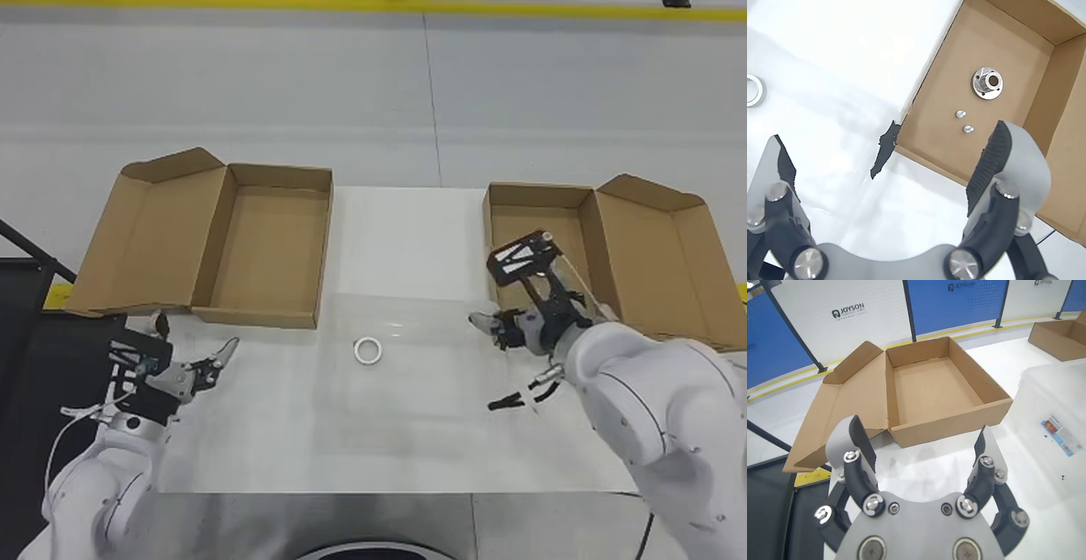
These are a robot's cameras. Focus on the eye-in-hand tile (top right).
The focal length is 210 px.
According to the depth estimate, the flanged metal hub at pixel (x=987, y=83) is 14.0 inches from the camera.
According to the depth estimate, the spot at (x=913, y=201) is 14.1 inches from the camera.
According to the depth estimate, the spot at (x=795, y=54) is 11.9 inches from the camera.
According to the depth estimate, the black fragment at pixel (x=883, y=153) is 9.9 inches from the camera.
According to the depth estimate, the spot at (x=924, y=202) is 14.3 inches from the camera.
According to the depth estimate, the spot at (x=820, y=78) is 12.3 inches from the camera.
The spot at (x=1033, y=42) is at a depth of 15.6 inches.
